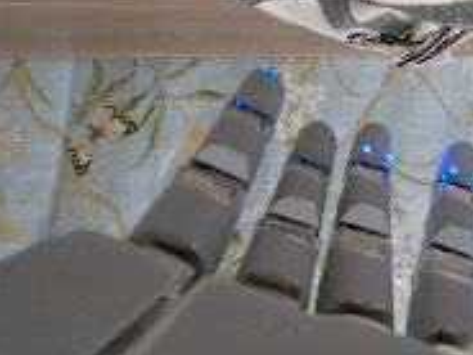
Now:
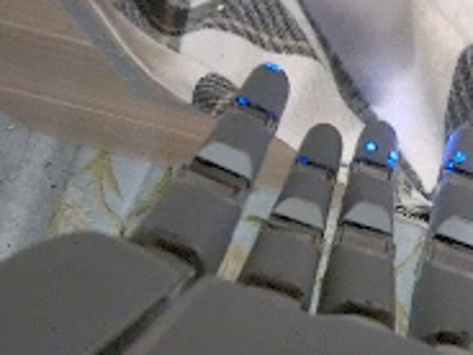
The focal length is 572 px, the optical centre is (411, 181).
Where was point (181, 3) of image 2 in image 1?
out of view
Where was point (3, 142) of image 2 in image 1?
out of view
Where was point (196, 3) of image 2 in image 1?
out of view
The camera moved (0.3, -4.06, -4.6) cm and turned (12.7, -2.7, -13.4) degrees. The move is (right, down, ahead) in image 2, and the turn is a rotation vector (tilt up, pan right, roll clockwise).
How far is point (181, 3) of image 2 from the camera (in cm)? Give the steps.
In image 1: out of view, so can't triangulate
Depth by eye ≈ 28.7 cm
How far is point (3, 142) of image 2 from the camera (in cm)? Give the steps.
In image 1: out of view, so can't triangulate
Depth by eye ≈ 67.4 cm
